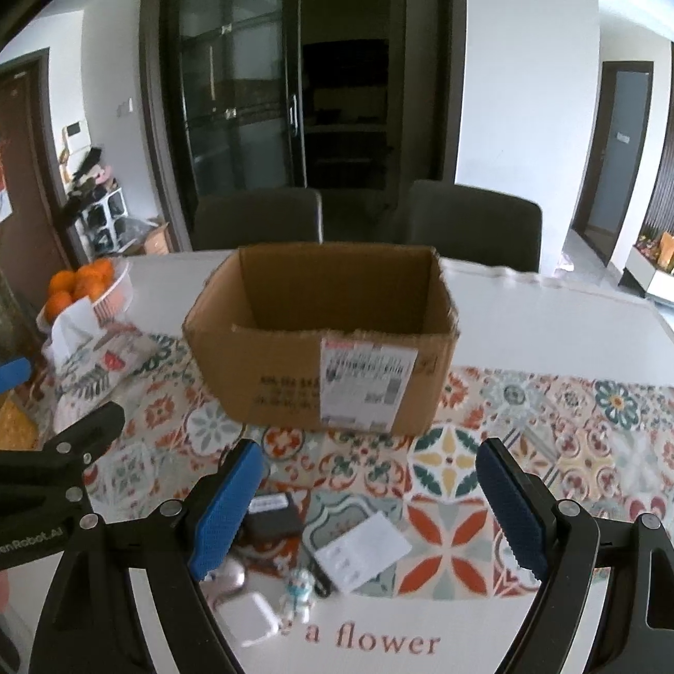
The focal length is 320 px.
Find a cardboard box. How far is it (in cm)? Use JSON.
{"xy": [302, 335], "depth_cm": 23.6}
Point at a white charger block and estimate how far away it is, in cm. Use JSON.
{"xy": [248, 616], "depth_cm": 18.5}
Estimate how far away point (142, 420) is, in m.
0.348
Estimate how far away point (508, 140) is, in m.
1.037
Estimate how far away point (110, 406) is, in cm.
11.4
